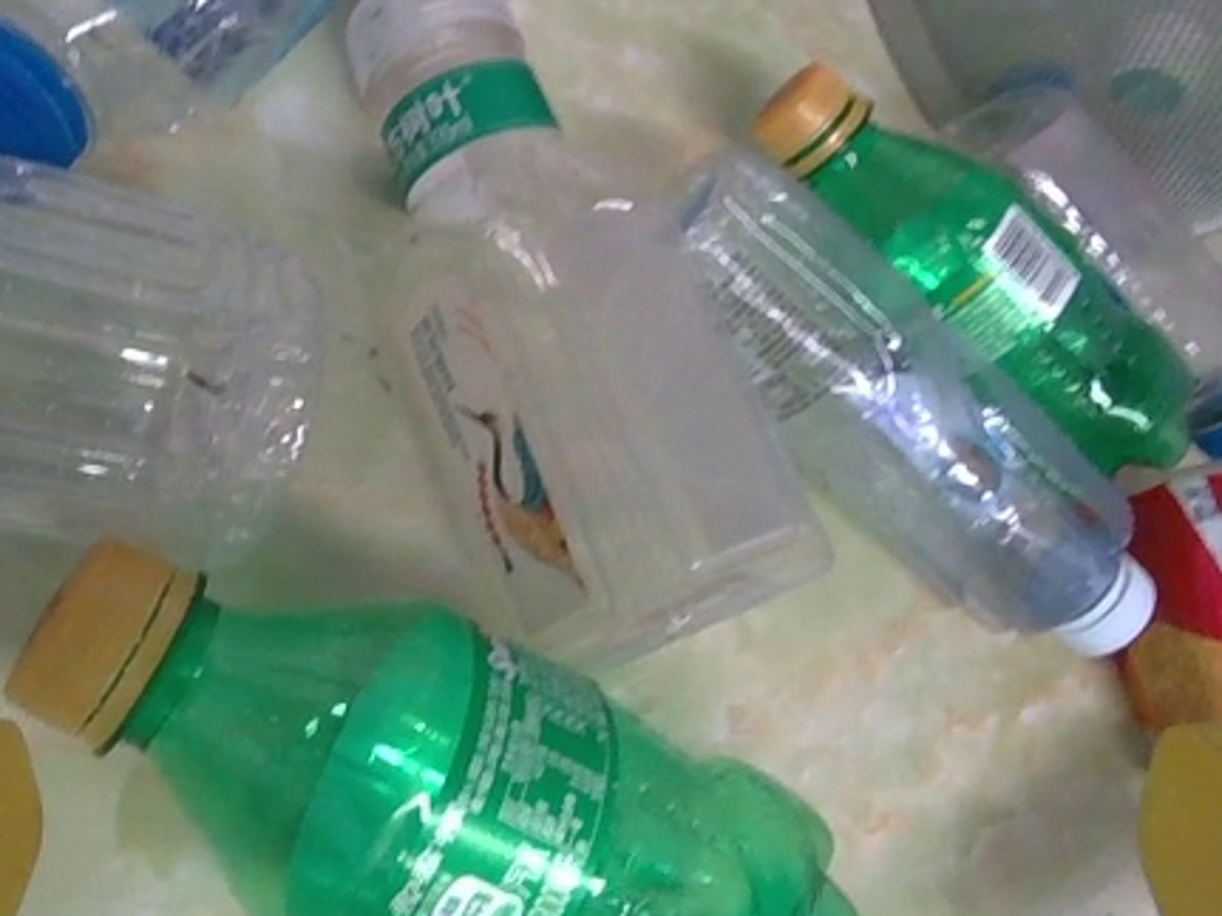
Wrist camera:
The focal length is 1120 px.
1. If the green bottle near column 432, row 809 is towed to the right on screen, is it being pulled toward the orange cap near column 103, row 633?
No.
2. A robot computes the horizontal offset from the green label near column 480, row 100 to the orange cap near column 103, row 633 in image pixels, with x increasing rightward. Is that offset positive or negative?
Negative.
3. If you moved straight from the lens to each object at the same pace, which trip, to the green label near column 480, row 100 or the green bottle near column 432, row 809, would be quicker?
The green bottle.
